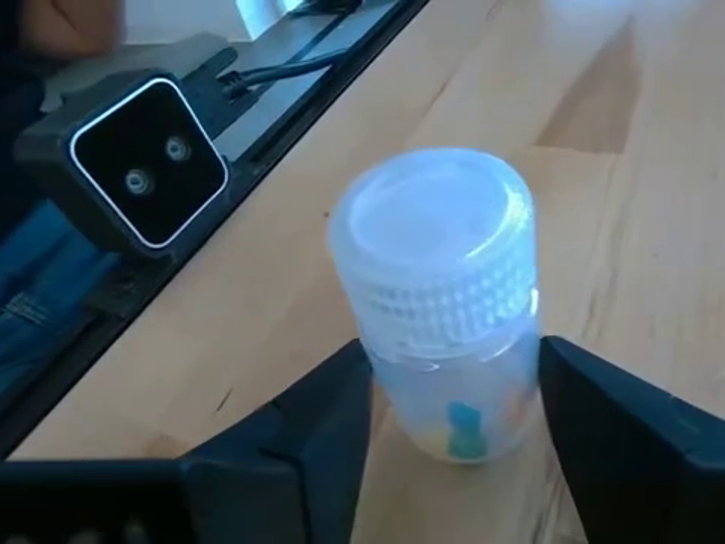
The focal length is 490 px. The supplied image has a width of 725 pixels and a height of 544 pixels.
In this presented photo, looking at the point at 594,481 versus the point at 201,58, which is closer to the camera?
the point at 594,481

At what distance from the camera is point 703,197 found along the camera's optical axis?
140 mm

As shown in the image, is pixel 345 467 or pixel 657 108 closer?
pixel 345 467

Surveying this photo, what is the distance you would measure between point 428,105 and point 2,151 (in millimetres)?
443

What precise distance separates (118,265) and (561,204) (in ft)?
0.51

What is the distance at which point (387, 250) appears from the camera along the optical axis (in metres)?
0.07

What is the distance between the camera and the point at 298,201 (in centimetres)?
19.1

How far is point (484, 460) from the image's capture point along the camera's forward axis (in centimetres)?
10.5

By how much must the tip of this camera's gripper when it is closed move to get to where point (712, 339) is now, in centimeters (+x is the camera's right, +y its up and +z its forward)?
(6.2, 0.2, 0.2)

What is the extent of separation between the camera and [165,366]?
0.15 meters

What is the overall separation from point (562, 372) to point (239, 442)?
0.192 ft

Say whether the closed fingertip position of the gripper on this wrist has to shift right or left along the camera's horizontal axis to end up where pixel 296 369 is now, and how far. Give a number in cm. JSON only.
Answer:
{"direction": "left", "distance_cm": 4.1}

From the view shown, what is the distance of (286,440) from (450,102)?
18.6 centimetres

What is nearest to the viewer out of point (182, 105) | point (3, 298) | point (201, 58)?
point (182, 105)

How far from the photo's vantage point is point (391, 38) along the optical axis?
0.28 meters

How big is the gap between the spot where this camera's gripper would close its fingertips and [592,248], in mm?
60

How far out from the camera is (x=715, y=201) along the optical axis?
0.14 metres

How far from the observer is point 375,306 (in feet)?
0.25

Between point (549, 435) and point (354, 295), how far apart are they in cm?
6.0

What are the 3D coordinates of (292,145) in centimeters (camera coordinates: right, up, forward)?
(-3.0, 5.5, 22.0)

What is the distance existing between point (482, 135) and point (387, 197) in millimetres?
127

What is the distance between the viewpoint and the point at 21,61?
1.764 feet

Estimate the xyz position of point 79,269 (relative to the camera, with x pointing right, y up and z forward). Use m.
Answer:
(-0.253, 0.002, 0.469)

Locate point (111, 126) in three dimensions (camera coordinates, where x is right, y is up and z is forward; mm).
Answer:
(-74, 43, 153)

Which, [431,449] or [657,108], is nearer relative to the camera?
[431,449]

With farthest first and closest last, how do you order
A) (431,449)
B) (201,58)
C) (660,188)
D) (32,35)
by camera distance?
(32,35), (201,58), (660,188), (431,449)

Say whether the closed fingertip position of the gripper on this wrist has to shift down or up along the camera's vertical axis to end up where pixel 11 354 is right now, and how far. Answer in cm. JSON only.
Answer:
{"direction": "down", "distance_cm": 4.7}
